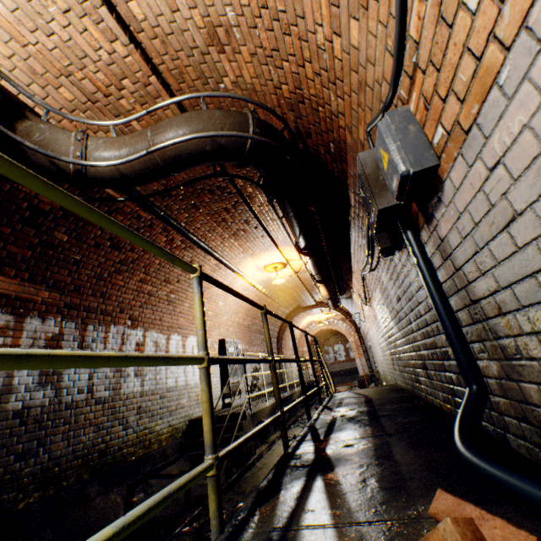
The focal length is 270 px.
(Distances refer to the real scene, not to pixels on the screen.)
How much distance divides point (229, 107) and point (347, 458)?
370cm

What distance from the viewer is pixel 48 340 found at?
12.2 ft

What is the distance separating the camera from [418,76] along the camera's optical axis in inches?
48.2

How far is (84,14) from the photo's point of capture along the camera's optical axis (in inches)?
92.8

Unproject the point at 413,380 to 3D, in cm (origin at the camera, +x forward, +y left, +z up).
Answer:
(361, -191, -147)

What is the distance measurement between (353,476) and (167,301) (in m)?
5.48

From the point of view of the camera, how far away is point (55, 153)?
2332 mm

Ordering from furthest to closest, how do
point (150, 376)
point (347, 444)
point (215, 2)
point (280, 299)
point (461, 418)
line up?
point (280, 299), point (150, 376), point (215, 2), point (347, 444), point (461, 418)

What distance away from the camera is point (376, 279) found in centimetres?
408

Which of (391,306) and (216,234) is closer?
(391,306)

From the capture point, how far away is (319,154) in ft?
10.5

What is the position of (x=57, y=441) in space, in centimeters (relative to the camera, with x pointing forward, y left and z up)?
(351, 277, -222)

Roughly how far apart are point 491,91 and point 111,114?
3.72 m

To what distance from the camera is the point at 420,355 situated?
283 cm

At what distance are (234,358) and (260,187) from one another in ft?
6.55

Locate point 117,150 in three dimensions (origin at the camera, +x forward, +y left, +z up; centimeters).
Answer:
(251, 141, 111)

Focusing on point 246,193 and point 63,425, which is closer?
point 63,425

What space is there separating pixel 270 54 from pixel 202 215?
3.50m

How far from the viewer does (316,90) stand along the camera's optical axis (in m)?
2.36

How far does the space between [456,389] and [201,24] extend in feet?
12.2

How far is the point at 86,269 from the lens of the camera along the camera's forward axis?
430cm

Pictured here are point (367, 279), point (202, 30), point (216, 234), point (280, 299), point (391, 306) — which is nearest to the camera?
point (202, 30)
